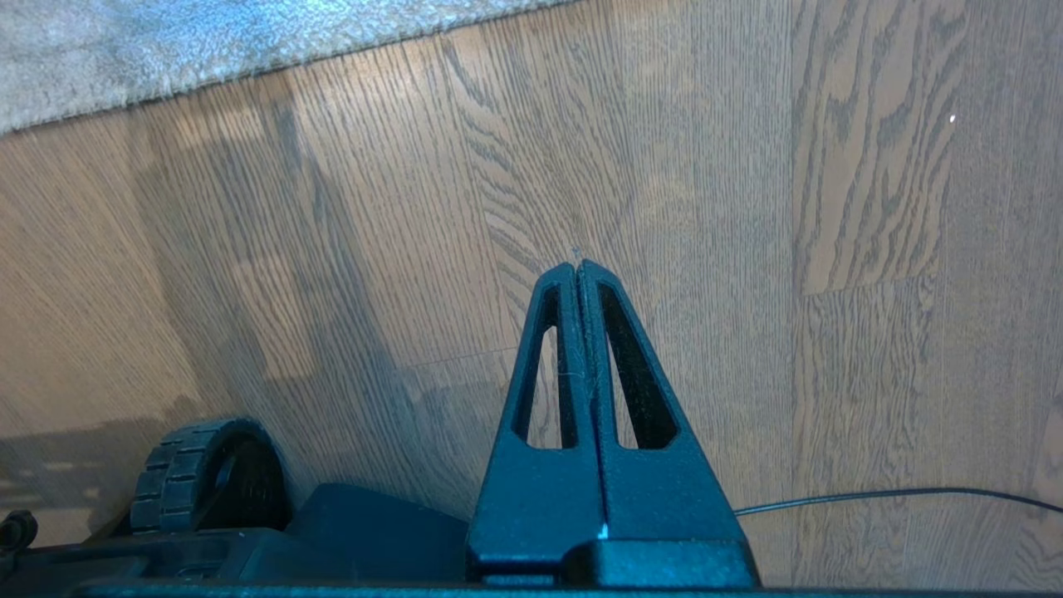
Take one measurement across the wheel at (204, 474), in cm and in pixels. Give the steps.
Real size: about 13.1 cm
Edge pixels: (139, 477), (282, 472)
Size in the image = sqrt((282 - 139)^2 + (477 - 472)^2) = 143 px
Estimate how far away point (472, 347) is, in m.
0.494
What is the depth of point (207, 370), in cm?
51.0
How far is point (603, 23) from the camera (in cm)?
38.1
